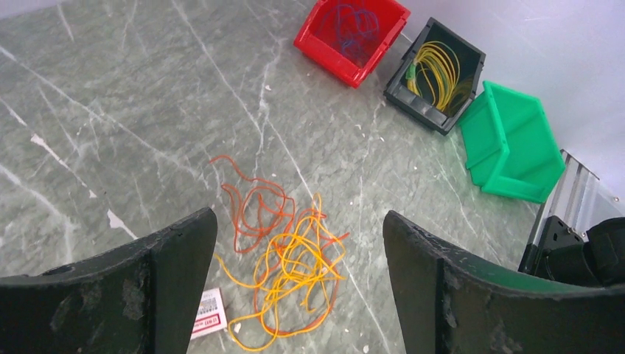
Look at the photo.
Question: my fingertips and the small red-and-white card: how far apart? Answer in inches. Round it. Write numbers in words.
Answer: eight inches

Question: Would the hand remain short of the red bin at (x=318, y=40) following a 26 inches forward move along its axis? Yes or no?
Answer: no

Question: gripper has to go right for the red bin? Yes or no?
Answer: yes

